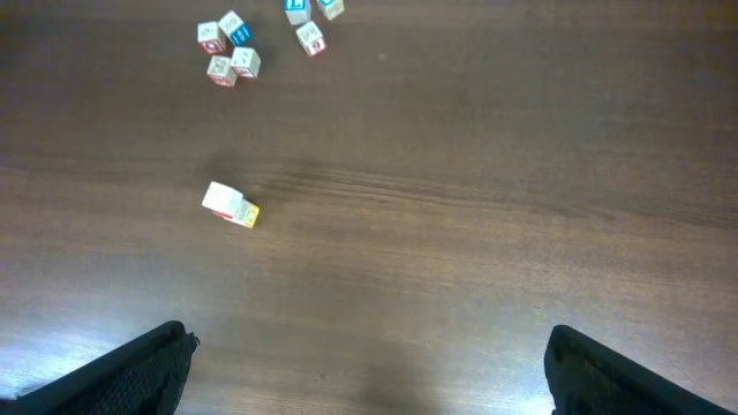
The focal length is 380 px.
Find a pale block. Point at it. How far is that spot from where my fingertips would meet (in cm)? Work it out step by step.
Where the fingertips would meet: at (364, 343), depth ≈ 9.5 cm
Pale block: at (245, 59), depth ≈ 54.1 cm
Forward = object depth - fingertip depth = 54.1 - 9.5 = 44.6 cm
Right of the fingertips ≈ -17.5 cm
Down from the fingertips ≈ -24.8 cm
Straight-line distance = sqrt(forward^2 + right^2 + down^2) = sqrt(44.6^2 + (-17.5)^2 + (-24.8)^2) = 53.9 cm
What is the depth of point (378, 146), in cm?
52.4
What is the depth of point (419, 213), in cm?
49.8
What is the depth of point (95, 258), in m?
0.532
